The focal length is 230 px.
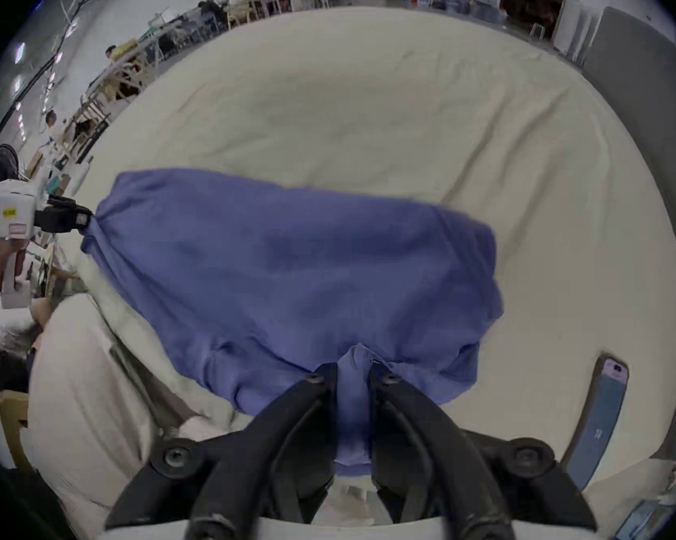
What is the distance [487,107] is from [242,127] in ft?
1.124

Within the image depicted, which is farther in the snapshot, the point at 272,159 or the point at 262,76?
the point at 262,76

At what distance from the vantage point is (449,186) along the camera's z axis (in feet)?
0.616

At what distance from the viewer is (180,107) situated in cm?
34.3

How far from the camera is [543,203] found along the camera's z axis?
0.168 m

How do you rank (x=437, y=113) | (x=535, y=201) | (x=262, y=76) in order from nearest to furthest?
(x=535, y=201) < (x=437, y=113) < (x=262, y=76)

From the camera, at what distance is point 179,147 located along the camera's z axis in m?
0.272

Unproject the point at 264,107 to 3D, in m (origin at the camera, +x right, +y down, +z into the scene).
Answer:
(-0.110, -0.236, 0.267)

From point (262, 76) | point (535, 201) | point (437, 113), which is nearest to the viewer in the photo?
point (535, 201)

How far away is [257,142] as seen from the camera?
23.8cm

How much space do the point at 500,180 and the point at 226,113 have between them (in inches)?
15.44

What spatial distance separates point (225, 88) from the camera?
1.065 ft

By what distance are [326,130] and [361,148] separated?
0.173ft

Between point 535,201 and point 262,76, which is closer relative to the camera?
point 535,201

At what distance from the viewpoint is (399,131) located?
21.4cm

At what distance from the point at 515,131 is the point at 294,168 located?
28.7 cm

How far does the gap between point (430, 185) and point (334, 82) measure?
0.237 meters

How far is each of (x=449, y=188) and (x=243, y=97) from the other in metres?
0.358

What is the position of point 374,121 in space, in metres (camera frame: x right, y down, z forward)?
(0.040, -0.170, 0.224)

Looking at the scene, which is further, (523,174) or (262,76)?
(262,76)

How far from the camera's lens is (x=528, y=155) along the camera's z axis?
0.187 metres

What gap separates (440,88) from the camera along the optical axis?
24.2 centimetres

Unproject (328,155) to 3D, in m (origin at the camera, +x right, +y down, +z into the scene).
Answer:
(-0.011, -0.118, 0.217)
